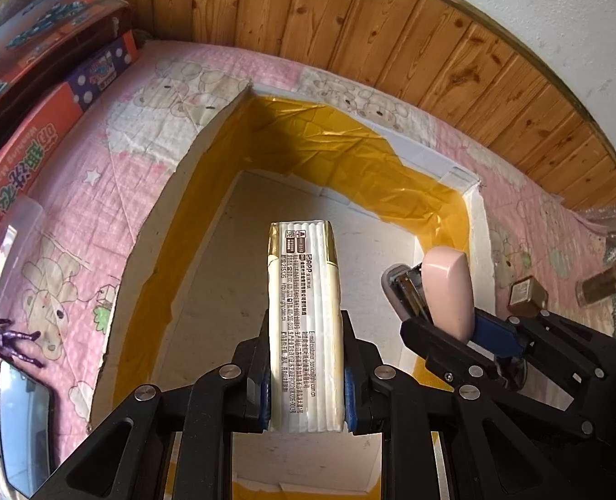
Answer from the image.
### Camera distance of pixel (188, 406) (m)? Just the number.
0.062

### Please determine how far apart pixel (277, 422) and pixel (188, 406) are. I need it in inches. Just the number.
1.1

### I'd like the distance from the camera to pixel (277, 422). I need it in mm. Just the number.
75

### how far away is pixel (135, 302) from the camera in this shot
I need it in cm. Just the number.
13.9

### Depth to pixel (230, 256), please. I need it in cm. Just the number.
26.0

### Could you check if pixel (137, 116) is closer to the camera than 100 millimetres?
No.

